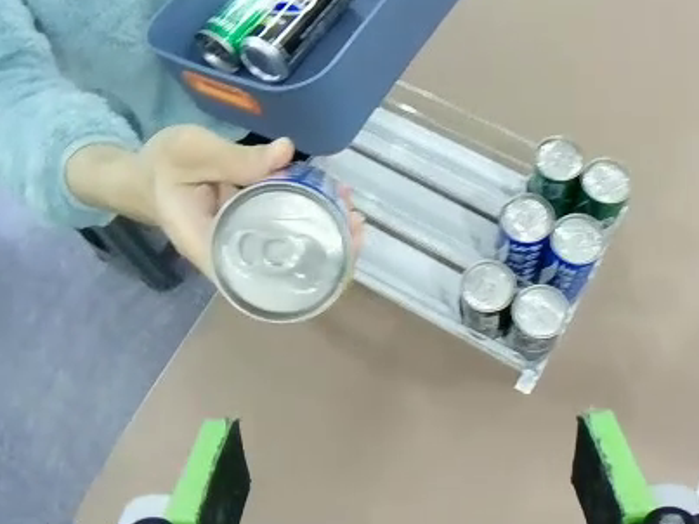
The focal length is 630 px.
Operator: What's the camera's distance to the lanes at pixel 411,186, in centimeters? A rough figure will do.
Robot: Its depth is about 75 cm.
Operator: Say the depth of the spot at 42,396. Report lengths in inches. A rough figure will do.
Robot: 67 in, roughly.
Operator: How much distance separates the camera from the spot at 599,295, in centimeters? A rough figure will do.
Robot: 67 cm from the camera.
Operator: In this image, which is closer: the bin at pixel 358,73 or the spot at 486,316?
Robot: That would be the bin at pixel 358,73.
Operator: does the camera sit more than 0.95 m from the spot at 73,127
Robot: no
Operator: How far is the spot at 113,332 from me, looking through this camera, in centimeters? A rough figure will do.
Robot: The camera is 175 cm from the spot at 113,332.
